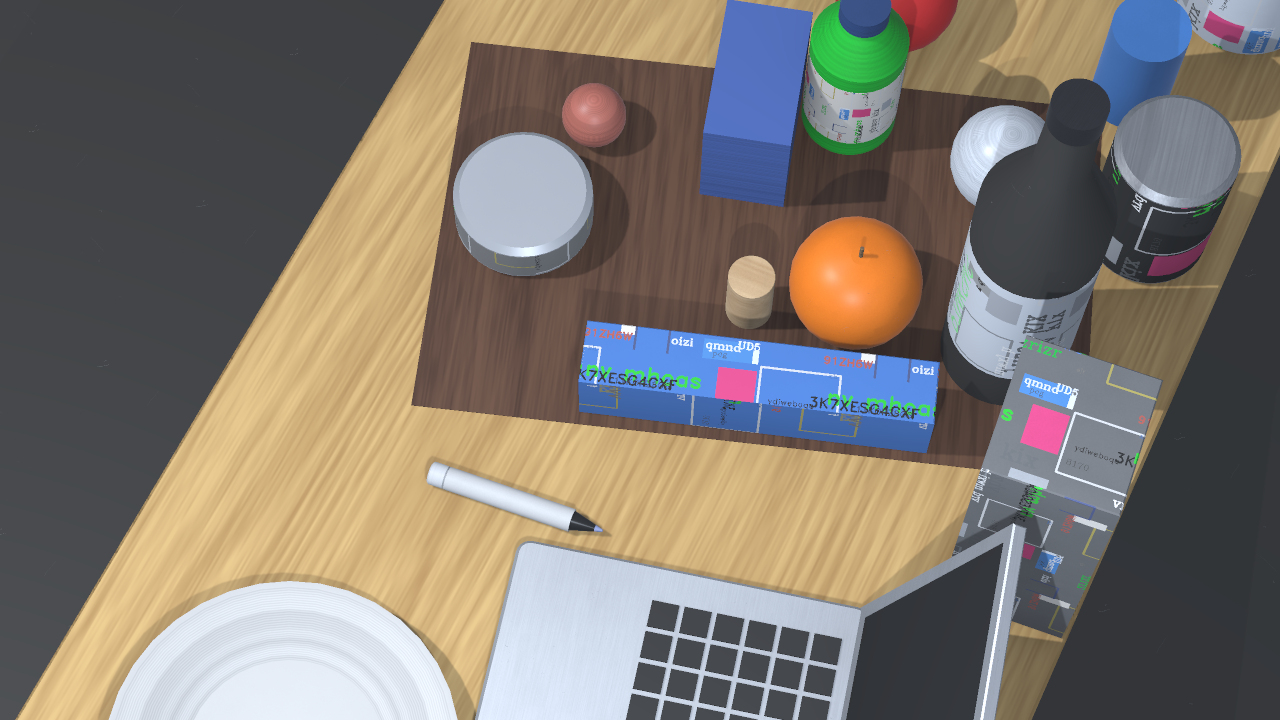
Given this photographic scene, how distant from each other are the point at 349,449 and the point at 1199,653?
1.187m

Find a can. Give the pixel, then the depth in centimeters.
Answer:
(523, 203), 164.7 centimeters

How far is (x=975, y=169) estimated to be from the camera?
64.51 inches

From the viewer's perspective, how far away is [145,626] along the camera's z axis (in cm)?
157.4

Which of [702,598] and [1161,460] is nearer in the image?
[702,598]

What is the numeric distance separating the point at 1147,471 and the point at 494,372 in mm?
1148

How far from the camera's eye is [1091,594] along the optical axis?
2.577 metres

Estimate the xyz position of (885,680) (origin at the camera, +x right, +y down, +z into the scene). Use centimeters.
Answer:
(13.5, 17.6, 149.7)

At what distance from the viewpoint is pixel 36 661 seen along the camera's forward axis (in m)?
2.542

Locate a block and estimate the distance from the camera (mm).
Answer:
(754,102), 1625 mm

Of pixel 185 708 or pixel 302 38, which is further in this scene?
pixel 302 38

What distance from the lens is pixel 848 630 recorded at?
1564 mm

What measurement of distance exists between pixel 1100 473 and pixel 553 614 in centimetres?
34.2

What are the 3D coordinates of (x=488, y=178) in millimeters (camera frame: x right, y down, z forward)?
(-92, -110, 1653)

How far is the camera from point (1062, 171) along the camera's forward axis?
140.8 centimetres

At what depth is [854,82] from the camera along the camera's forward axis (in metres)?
1.619

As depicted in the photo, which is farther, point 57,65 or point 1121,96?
point 57,65

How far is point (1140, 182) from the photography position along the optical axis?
157.1cm

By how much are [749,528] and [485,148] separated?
0.284 m
